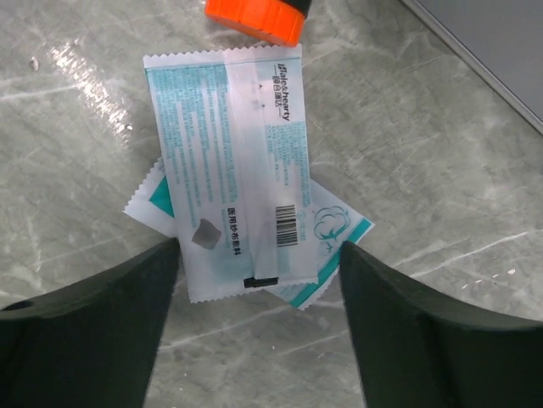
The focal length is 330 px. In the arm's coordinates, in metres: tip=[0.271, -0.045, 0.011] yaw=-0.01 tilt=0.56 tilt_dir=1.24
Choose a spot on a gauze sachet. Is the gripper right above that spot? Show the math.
Gauze sachet: pixel (229, 105)
Spot straight below the gripper: (256, 242)
Offset right in the picture ≈ -0.010 m
Offset up in the picture ≈ 0.060 m
Picture right, in the arm's axes = (cos(yaw), sin(yaw)) = (cos(-0.01), sin(-0.01)) = (1.000, -0.010)
Picture up, in the arm's axes = (-sin(yaw), cos(yaw)) = (0.010, 1.000)
Move = offset right * picture right + offset up * picture up = -0.010 * (1.000, -0.010) + 0.060 * (0.010, 1.000) = (-0.009, 0.060) m
Goal = tip + move = (0.271, -0.045) + (-0.009, 0.060) = (0.262, 0.015) m
Length of the move = sqrt((-0.009)^2 + 0.060^2) = 0.061 m
Lined up (within 0.02 m)? 0.061 >= 0.02, so no
